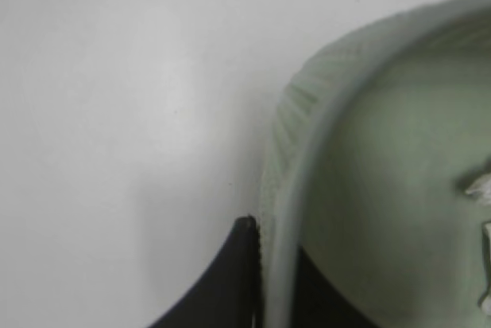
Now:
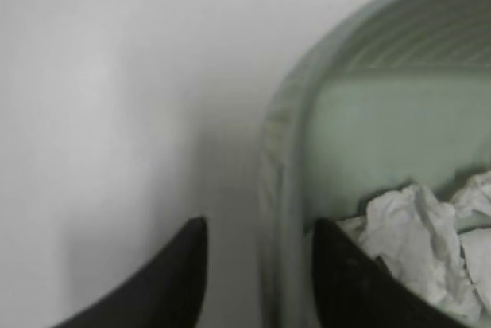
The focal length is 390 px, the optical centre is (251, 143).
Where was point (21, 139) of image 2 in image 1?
[93, 67]
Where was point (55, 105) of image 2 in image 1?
[115, 37]
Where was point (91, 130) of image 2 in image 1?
[145, 56]
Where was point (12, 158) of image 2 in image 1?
[88, 83]
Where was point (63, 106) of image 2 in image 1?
[122, 37]
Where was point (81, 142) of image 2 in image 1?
[139, 66]
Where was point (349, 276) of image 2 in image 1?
on the gripper
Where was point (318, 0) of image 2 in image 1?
out of view
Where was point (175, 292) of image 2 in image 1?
on the gripper
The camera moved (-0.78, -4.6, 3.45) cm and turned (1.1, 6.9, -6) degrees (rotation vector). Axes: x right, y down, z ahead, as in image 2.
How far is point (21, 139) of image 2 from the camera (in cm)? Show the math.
In image 1: (93, 67)
Lens distortion: small
Without the rotation = (93, 67) rotated by (-1.1, -6.9, 6) degrees = (45, 51)
Shift in y = 51 - 139 = -88 px
Pixels from centre = 51 - 143 = -92 px
Depth = (focal length × move down - pixels from centre × move ahead) / shift = (390 × (-4.6) - (-92) × 3.45) / (-88) = (-1794 - (-317.4)) / (-88) = -1476.6 / (-88) = 16.8 cm
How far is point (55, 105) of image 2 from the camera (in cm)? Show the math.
In image 1: (115, 37)
Lens distortion: small
Without the rotation = (115, 37) rotated by (-1.1, -6.9, 6) degrees = (73, 23)
Shift in y = 23 - 105 = -82 px
Pixels from centre = 23 - 143 = -120 px
Depth = (focal length × move down - pixels from centre × move ahead) / shift = (390 × (-4.6) - (-120) × 3.45) / (-82) = (-1794 - (-414)) / (-82) = -1380 / (-82) = 16.8 cm
